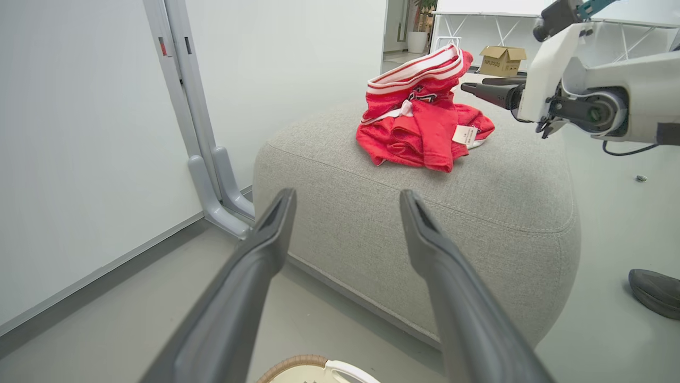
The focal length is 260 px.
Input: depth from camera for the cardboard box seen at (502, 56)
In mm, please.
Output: 2747 mm.
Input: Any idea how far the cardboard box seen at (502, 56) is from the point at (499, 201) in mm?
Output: 3175 mm.
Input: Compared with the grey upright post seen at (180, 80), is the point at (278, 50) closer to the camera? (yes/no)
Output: No.
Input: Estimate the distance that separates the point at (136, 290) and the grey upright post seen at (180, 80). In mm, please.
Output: 491 mm.
